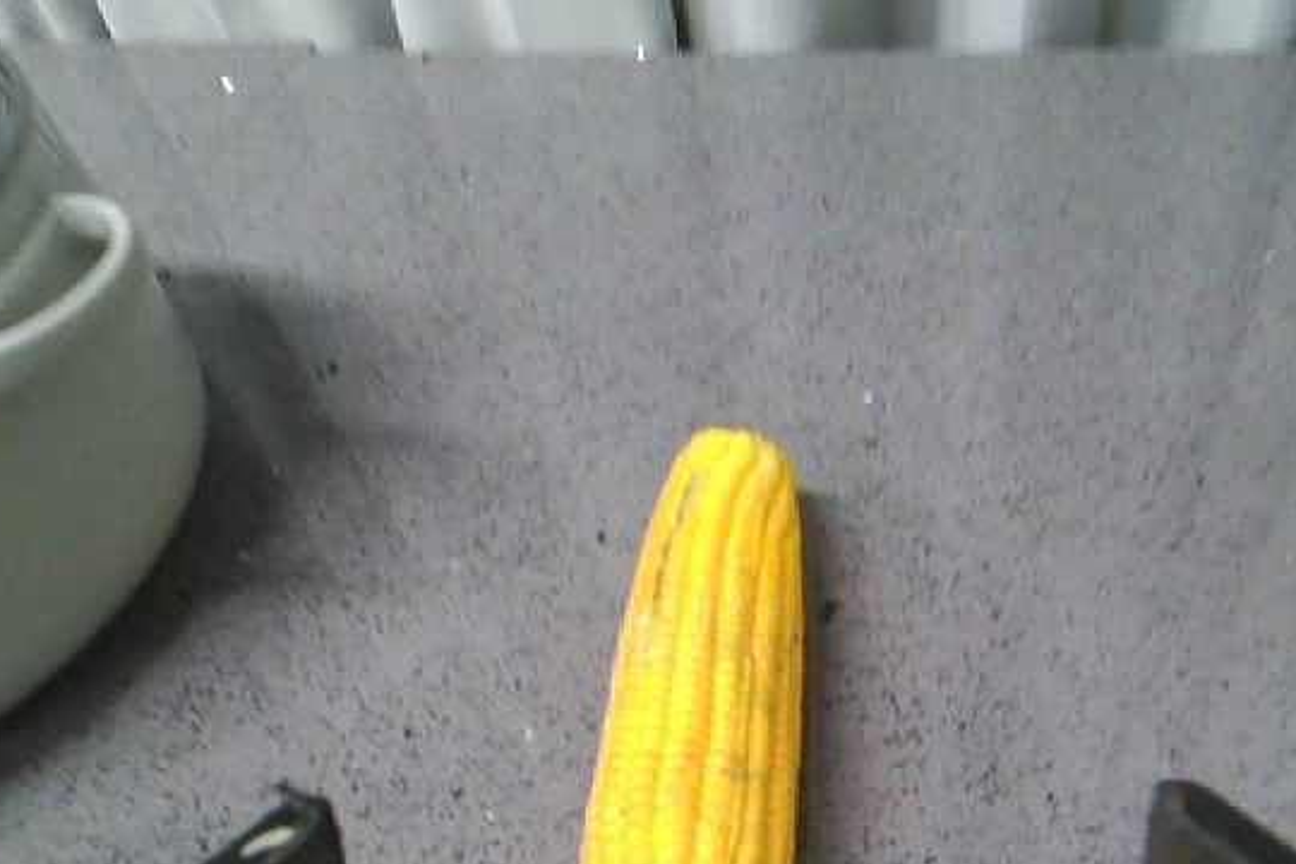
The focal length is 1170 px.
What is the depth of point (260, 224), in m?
0.521
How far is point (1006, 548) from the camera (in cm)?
36.5
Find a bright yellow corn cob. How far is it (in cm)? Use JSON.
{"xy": [694, 793], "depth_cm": 26.5}
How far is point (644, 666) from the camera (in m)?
0.291
